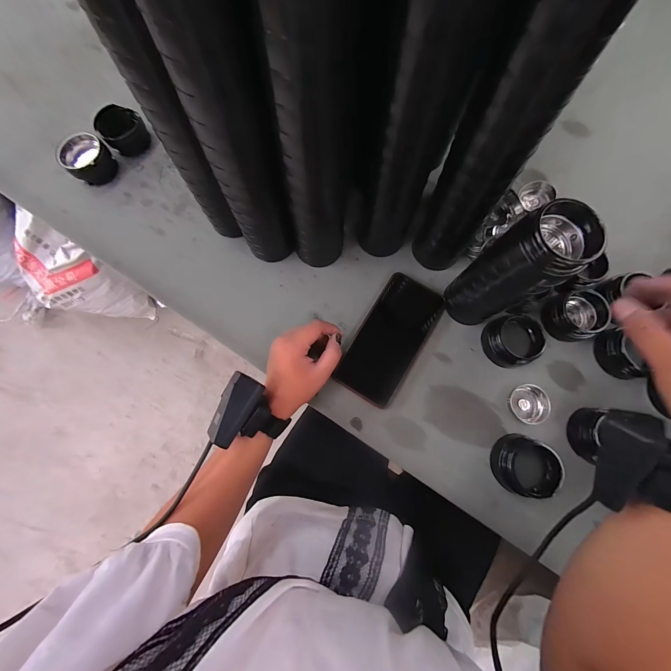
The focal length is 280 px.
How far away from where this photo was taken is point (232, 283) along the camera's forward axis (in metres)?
0.387

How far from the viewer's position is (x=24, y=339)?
1.076 meters

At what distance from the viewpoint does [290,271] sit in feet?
1.278

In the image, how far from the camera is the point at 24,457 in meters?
1.064

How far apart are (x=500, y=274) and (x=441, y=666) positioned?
290mm

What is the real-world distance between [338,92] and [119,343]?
122.9cm

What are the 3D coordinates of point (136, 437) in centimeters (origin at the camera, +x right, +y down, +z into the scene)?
(-70.5, 36.1, 100.8)

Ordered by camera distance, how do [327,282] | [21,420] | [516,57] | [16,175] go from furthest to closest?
[21,420], [16,175], [327,282], [516,57]

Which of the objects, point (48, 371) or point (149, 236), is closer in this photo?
point (149, 236)

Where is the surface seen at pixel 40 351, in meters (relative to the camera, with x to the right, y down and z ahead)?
(-1.143, 0.060, 1.104)

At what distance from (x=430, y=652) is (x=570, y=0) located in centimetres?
38.8

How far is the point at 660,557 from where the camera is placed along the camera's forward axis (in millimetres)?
193

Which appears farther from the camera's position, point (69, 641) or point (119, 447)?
point (119, 447)

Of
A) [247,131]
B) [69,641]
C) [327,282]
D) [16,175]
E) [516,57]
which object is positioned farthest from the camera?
[16,175]

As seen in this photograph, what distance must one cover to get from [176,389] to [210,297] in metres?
0.779

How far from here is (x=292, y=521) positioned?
1.127 feet

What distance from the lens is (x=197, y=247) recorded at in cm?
39.8

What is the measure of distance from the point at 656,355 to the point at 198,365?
3.647 ft

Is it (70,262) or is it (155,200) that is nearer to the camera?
(155,200)

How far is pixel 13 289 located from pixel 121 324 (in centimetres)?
36.9

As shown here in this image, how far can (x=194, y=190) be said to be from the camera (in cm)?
32.8

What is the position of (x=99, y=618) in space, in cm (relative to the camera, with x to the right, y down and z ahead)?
(-13.4, 16.1, 16.2)

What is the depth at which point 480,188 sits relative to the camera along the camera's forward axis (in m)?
0.263
